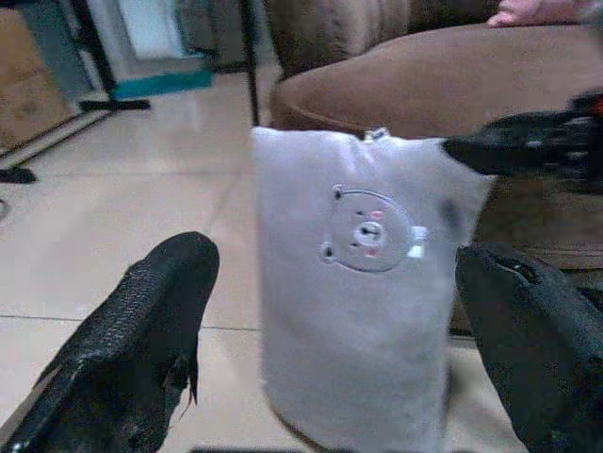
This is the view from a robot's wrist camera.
> From the camera, how far is the point at (421, 434) (inches)? No need to be exact. Say it as you would aloud.
Sixteen inches
> From the camera, how far is the point at (546, 437) (inches)? No need to be exact. Say it as you would aloud.
Three inches
> From the camera, how far is the point at (420, 176) (inches)? No need to be exact. Say it as you would aloud.
Thirteen inches
> From the camera, how far is the point at (370, 58) (inches)? No need to be exact. Say it as you would aloud.
Twenty-one inches
> From the camera, how far is the point at (322, 176) (inches)? No need to be exact. Say it as you would aloud.
Fifteen inches
> From the camera, how far is the point at (379, 125) (inches)? No need to be exact. Say it as you would aloud.
Seventeen inches
> Please estimate how far the point at (322, 176) lies from the point at (420, 176). Use inches. No need to be exact. Say it as you would aloud.
Four inches
